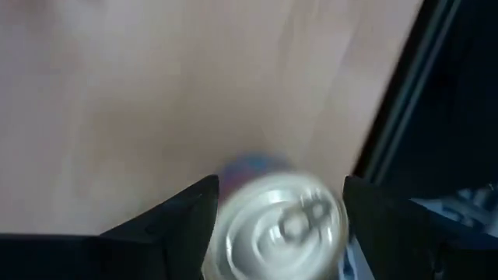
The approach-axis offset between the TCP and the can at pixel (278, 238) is 2.2 cm.
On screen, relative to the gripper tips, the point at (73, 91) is higher.
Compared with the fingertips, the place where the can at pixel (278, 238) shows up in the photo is lower.
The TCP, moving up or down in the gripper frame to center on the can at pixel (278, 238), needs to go 4.7 cm down.
